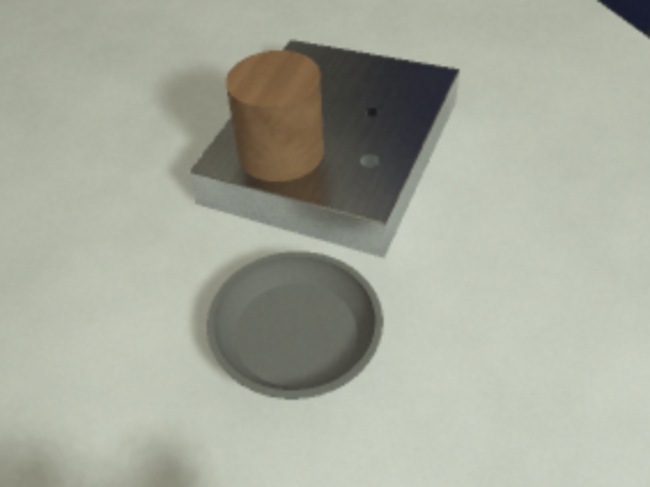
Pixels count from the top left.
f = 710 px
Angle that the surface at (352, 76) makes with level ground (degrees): 0
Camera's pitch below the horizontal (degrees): 49
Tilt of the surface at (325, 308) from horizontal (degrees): 0
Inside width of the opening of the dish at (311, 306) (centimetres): 5.4
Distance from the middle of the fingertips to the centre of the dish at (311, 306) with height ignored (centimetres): 10.1
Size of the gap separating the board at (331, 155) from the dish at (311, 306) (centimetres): 1.4
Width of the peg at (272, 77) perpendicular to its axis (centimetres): 3.5
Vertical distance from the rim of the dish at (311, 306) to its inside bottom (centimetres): 0.8
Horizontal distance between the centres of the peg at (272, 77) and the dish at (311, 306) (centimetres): 7.6
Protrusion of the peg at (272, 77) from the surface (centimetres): 3.6
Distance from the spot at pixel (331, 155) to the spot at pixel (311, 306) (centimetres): 6.5
